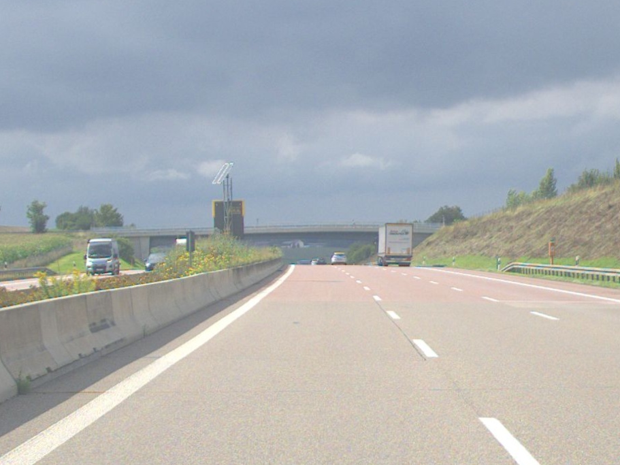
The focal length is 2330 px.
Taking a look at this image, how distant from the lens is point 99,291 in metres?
34.7

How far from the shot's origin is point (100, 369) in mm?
28126

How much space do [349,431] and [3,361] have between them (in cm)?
462

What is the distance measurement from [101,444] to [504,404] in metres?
6.22

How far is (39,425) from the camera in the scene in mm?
19524

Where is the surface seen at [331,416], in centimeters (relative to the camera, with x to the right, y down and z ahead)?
(20, 165, 2108)

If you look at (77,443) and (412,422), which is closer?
(77,443)

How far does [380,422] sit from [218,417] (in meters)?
1.54

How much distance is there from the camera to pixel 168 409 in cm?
2170

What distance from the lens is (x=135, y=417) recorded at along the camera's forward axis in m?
20.6

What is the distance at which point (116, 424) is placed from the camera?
19.6 m

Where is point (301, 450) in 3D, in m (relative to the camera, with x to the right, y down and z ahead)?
(-0.06, 1.63, 17.54)

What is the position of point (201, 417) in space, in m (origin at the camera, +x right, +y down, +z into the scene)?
(-0.96, 1.63, 20.75)

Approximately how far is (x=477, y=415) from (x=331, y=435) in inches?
105

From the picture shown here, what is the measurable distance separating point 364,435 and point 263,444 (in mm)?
1190

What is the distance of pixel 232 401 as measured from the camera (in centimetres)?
2307

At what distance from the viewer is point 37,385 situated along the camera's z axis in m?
23.5

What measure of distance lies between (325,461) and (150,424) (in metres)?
3.28

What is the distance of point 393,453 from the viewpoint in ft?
56.9

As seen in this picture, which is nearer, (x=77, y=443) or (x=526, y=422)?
(x=77, y=443)
